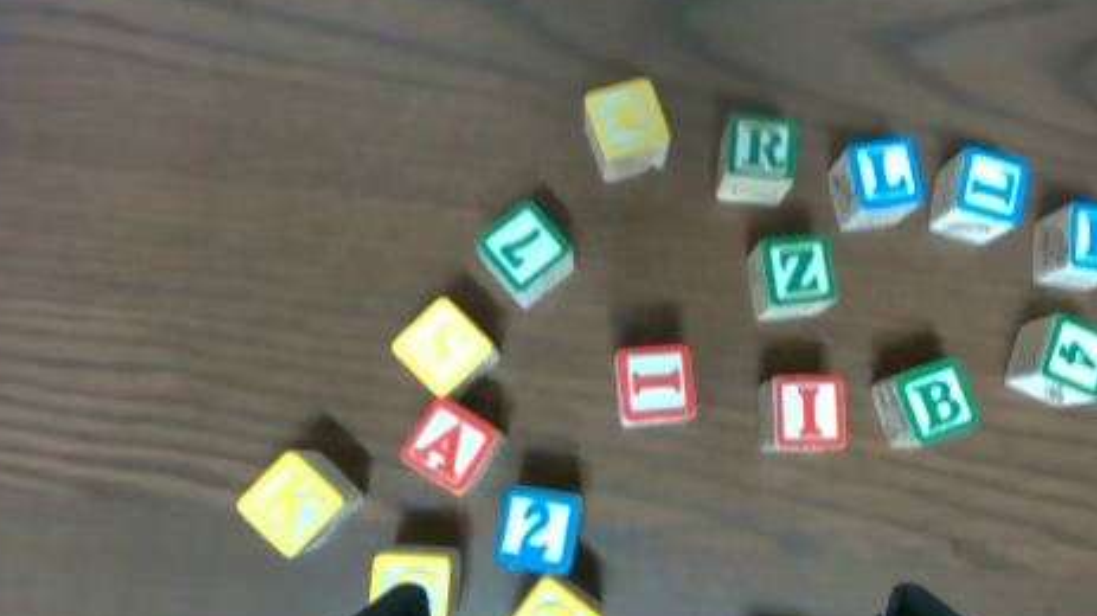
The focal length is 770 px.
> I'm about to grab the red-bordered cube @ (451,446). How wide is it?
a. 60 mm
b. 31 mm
b
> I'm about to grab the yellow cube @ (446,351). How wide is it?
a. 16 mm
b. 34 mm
b
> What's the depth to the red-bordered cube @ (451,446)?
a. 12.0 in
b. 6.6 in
a
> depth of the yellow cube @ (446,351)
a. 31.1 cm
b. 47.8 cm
a
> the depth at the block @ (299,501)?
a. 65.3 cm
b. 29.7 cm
b
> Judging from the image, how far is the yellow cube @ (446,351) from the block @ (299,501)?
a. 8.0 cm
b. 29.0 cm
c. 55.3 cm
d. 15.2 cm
a
